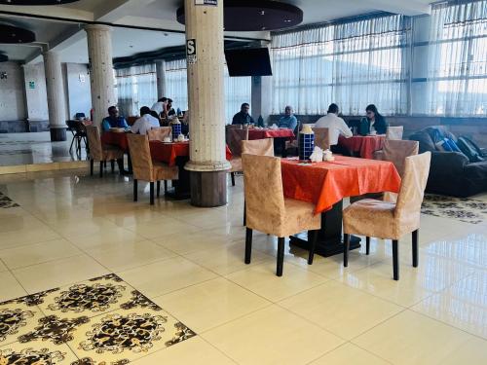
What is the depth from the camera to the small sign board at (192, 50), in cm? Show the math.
Edges: (190, 38), (192, 64)
Actual size across the line of sight ≈ 30.7 cm
Size in pixels = √((192 − 190)² + (64 − 38)²) = 26 px
Focal length ≈ 430 px
Depth = focal length × actual size / size in pixels = 430 × 30.7 / 26 = 507.7 cm
